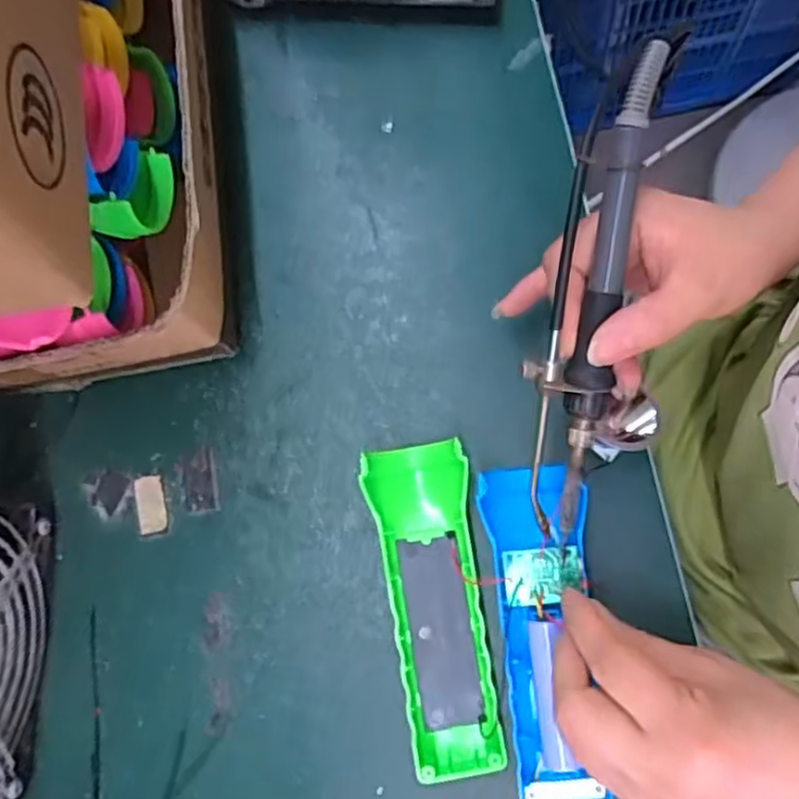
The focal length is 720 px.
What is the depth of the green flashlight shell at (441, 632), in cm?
35.3
